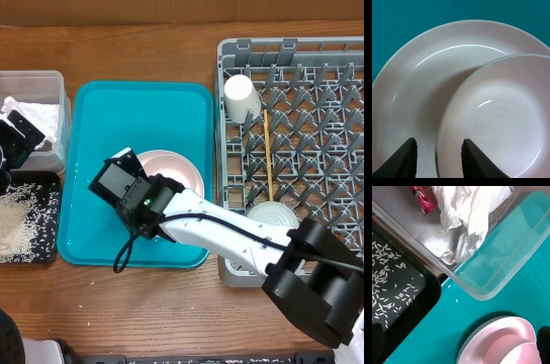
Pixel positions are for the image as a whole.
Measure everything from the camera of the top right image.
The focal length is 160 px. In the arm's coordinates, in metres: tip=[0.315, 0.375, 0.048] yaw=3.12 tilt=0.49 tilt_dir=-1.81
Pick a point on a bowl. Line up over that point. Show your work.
Bowl: pixel (499, 123)
Going straight down, the gripper lands at: (432, 129)
Gap right in the picture ≈ 0.059 m
Gap up in the picture ≈ 0.006 m
Picture right, in the arm's axes = (cos(yaw), sin(yaw)) = (cos(3.12), sin(3.12)) = (-1.000, 0.022)
Picture up, in the arm's axes = (-sin(yaw), cos(yaw)) = (-0.022, -1.000)
Move = gap right * picture right + gap up * picture up = 0.059 * (-1.000, 0.022) + 0.006 * (-0.022, -1.000) = (-0.059, -0.005) m
Goal = tip + move = (0.315, 0.375) + (-0.059, -0.005) = (0.256, 0.370) m
Length of the move = sqrt((-0.059)^2 + (-0.005)^2) = 0.059 m
Lined up before the move (within 0.02 m)? 0.059 >= 0.02, so no
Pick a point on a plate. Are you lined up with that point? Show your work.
Plate: pixel (395, 99)
Going straight down, the gripper lands at: (432, 129)
Gap right in the picture ≈ -0.033 m
Gap up in the picture ≈ 0.027 m
Picture right, in the arm's axes = (cos(yaw), sin(yaw)) = (cos(3.12), sin(3.12)) = (-1.000, 0.022)
Picture up, in the arm's axes = (-sin(yaw), cos(yaw)) = (-0.022, -1.000)
Move = gap right * picture right + gap up * picture up = -0.033 * (-1.000, 0.022) + 0.027 * (-0.022, -1.000) = (0.032, -0.028) m
Goal = tip + move = (0.315, 0.375) + (0.032, -0.028) = (0.347, 0.347) m
Length of the move = sqrt(0.032^2 + (-0.028)^2) = 0.043 m
Lined up (within 0.02 m)? 0.043 >= 0.02, so no
